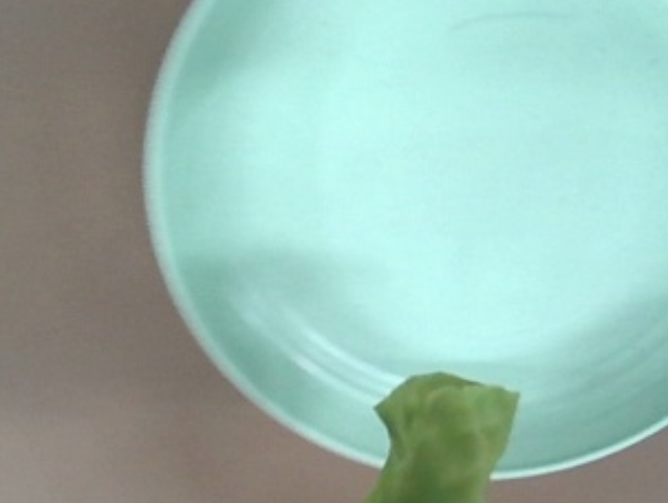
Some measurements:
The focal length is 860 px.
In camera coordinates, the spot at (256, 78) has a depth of 0.256 metres.
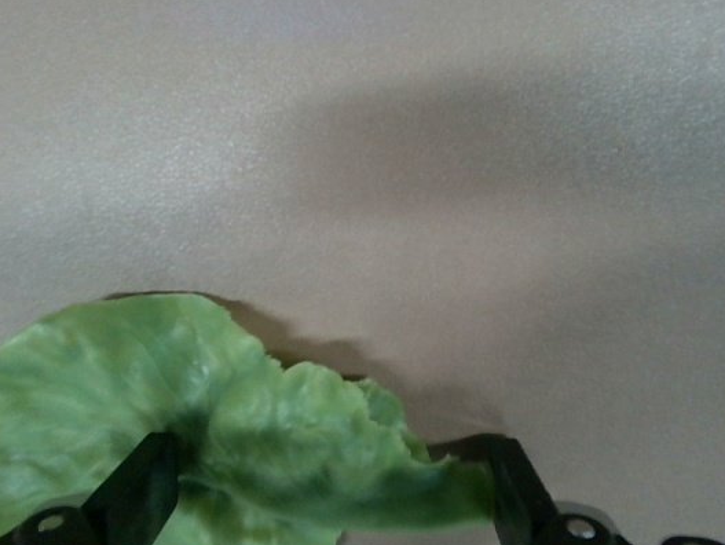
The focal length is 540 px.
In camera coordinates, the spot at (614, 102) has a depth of 0.126 metres.
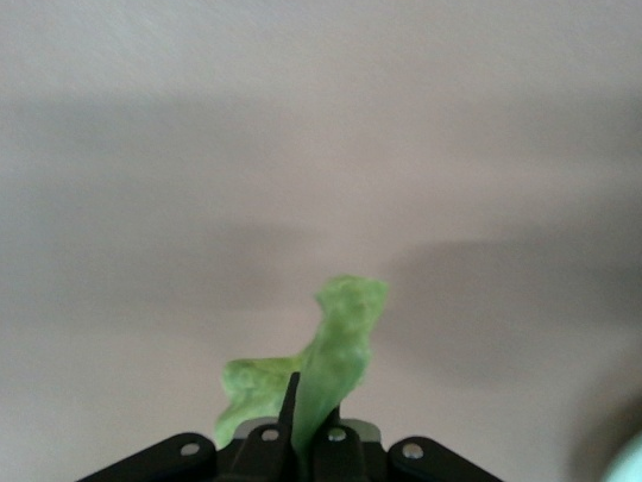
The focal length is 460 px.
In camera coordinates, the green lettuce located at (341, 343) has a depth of 0.140 metres.
